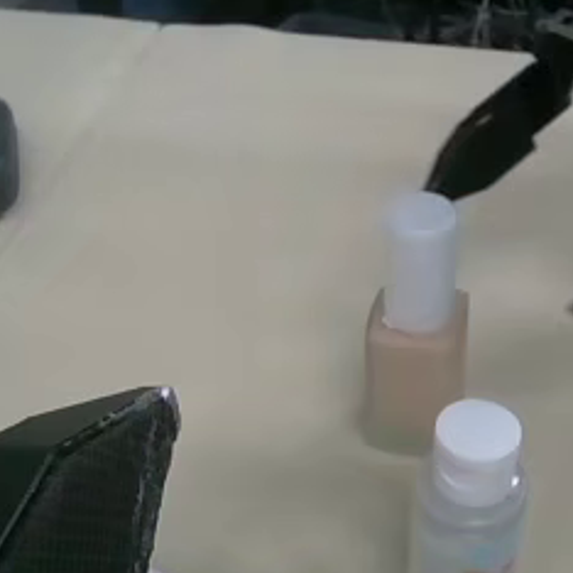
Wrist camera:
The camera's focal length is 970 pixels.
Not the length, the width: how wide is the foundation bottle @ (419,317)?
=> 3.6 cm.
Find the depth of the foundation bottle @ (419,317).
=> 34.3 cm.
